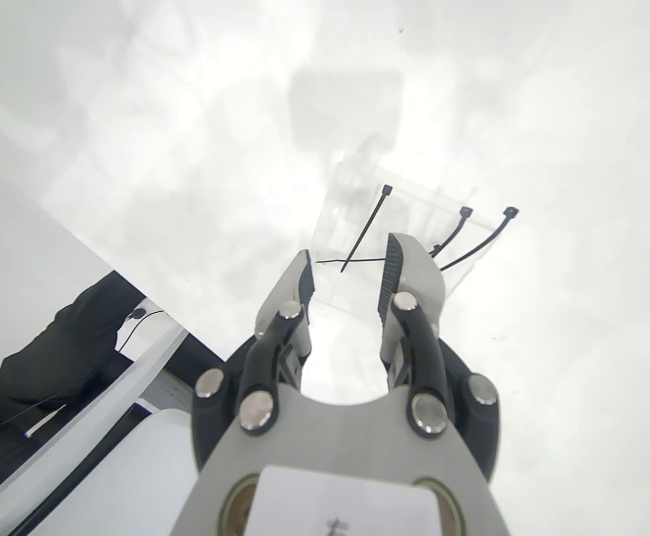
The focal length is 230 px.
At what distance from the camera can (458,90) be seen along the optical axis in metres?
0.125

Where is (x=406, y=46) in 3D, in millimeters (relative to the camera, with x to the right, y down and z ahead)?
(33, -109, 121)

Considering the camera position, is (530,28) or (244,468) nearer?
(244,468)

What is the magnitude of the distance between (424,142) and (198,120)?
153 millimetres

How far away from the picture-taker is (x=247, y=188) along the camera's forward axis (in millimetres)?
172

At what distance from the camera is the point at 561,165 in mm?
132

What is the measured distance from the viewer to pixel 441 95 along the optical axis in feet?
0.419

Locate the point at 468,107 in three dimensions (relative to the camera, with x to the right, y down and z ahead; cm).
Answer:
(7.0, -8.1, 12.8)

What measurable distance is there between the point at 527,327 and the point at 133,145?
340mm

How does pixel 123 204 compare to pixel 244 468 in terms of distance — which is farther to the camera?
pixel 123 204

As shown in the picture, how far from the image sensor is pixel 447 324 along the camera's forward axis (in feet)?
0.648

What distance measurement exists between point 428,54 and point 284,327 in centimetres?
15.4

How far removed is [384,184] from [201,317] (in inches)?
9.44

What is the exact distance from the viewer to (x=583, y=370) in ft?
0.631

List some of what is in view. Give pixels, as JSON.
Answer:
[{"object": "clear plastic holder", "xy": [406, 213]}]

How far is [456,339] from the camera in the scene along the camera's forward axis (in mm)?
203

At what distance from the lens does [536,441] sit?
243mm
